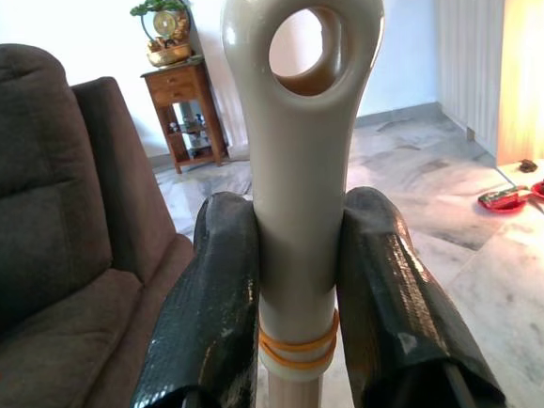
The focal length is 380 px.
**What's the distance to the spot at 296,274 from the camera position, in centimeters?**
9 centimeters

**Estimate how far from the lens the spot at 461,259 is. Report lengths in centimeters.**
116 centimeters

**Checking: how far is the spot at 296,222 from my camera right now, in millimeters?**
79 millimeters

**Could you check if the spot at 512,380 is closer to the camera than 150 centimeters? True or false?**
True

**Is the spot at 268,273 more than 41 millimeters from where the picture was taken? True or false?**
True

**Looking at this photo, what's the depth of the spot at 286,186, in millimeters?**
75 millimeters

